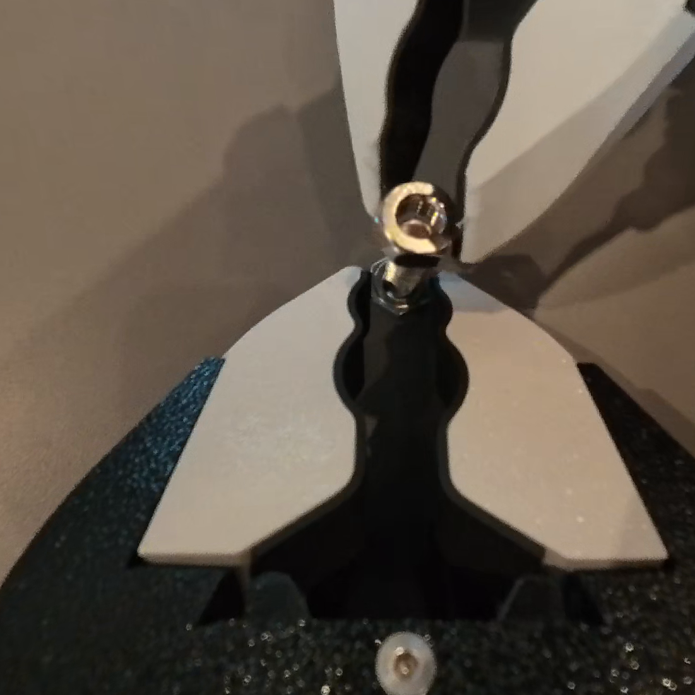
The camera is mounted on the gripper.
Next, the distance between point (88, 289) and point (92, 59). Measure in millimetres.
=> Approximately 76 millimetres
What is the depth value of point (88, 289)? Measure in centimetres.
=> Approximately 14.9 centimetres
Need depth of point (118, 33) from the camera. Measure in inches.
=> Approximately 6.5 inches
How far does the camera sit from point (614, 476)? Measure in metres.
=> Approximately 0.071 metres
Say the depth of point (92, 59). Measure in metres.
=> Approximately 0.163 metres
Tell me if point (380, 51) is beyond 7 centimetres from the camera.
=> Yes
